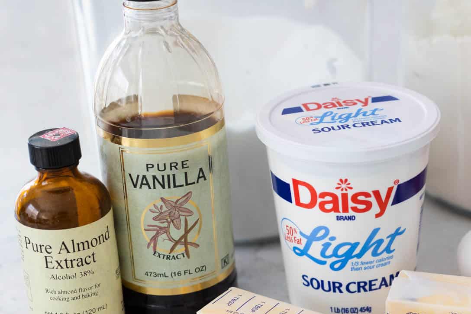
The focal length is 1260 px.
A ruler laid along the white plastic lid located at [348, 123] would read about 3.8 inches.
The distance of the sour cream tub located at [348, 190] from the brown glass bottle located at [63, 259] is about 5.8 inches.
